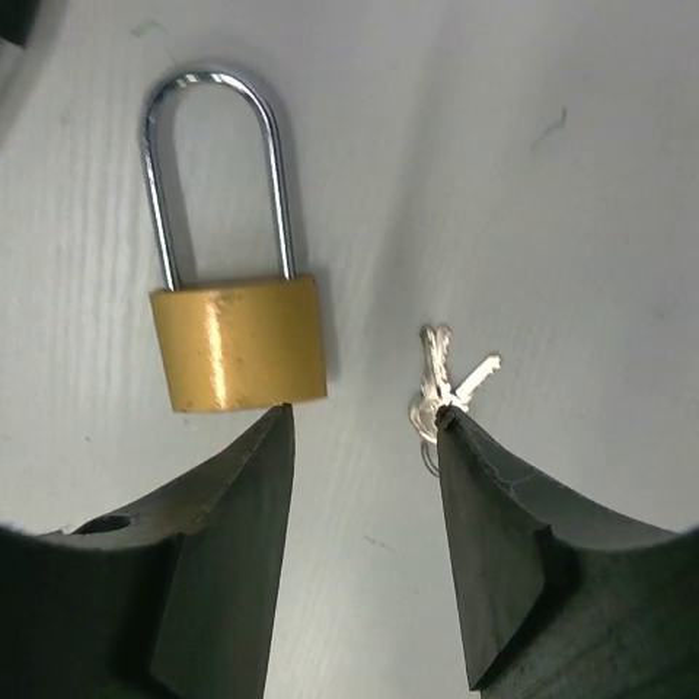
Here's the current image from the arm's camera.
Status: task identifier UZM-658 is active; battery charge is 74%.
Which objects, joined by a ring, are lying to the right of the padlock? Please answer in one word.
Keys
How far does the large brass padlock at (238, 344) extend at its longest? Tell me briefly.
close to 11.4 centimeters
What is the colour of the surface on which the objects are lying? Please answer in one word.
Grey
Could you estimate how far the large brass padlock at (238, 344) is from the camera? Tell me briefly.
It's roughly 19.6 centimeters from the lens.
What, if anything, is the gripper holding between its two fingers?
The gripper is not holding anything between its fingers.
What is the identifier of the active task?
UZM-658
